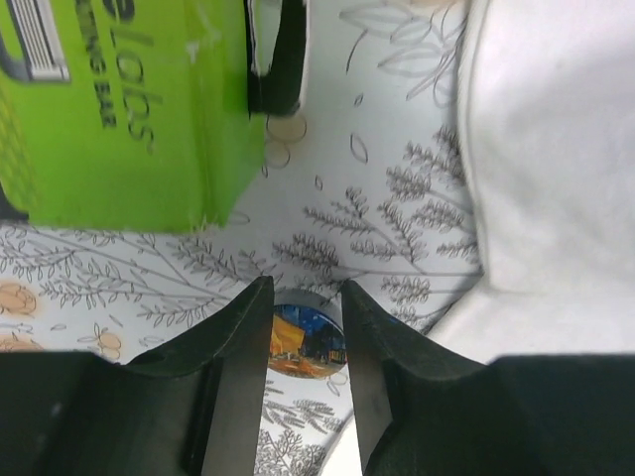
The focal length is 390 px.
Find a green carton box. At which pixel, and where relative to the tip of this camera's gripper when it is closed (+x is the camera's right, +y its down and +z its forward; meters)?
(129, 110), offset (-0.033, -0.043, -0.076)

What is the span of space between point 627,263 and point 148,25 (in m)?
0.13

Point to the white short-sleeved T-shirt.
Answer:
(556, 149)

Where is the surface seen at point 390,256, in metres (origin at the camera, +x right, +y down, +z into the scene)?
(0.029, 0.005, 0.142)

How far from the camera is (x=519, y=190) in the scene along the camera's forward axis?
11.0cm

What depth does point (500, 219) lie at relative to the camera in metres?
0.12

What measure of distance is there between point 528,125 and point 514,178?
0.58 inches

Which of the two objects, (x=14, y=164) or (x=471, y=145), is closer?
(x=14, y=164)

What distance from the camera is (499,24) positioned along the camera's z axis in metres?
0.10

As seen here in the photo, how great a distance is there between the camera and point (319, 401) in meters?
0.18

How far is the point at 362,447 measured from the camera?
87mm

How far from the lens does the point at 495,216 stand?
117 millimetres

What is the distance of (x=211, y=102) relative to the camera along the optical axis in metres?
0.07

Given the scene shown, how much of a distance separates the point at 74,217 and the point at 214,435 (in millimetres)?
57

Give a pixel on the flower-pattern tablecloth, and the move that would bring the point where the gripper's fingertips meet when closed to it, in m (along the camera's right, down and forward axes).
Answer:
[397,228], offset (0.032, -0.023, -0.013)

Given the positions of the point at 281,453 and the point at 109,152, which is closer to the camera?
the point at 109,152

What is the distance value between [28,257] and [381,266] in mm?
144

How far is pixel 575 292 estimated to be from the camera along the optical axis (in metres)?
0.13

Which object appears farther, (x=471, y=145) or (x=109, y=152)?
(x=471, y=145)

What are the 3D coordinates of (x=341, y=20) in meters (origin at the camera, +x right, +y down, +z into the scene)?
(0.009, -0.062, 0.107)
